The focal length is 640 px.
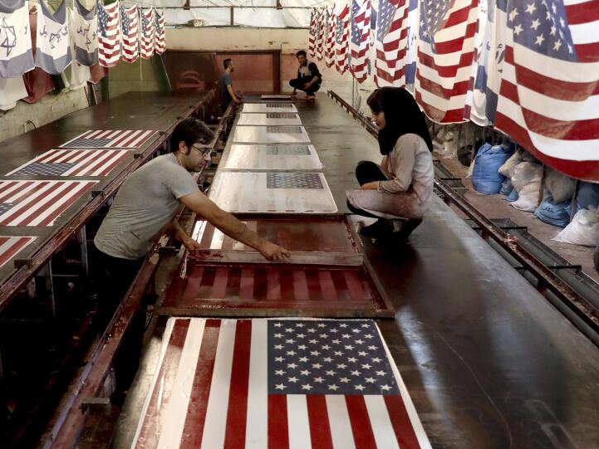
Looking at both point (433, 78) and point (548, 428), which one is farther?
point (433, 78)

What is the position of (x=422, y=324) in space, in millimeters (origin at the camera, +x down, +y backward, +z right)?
(546, -3525, 667)

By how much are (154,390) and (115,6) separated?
13717 millimetres

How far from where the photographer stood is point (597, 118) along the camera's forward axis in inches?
126

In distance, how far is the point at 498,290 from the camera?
4.09 m

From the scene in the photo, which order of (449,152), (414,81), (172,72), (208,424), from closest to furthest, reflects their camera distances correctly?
(208,424)
(414,81)
(449,152)
(172,72)

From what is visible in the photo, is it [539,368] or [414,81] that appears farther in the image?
[414,81]

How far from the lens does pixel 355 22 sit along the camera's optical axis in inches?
458

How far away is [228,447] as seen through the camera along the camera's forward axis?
7.51ft

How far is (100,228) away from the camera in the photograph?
14.9 feet

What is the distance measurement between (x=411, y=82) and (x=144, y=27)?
11.2 meters

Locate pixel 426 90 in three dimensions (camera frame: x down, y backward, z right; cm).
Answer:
(-137, -673, 129)

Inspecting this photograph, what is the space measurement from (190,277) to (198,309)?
21.0 inches

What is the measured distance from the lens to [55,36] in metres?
11.1

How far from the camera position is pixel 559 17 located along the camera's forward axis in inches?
140

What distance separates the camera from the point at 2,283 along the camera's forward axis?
4224mm

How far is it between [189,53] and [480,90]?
13.8m

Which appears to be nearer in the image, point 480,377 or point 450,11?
point 480,377

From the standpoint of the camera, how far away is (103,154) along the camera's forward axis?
907 centimetres

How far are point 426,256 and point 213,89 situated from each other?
1784cm

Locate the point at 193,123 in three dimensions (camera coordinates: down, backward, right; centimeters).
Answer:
(-66, -416, -69)

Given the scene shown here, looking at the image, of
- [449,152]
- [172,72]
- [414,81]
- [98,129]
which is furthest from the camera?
[172,72]

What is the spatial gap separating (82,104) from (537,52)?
16864mm
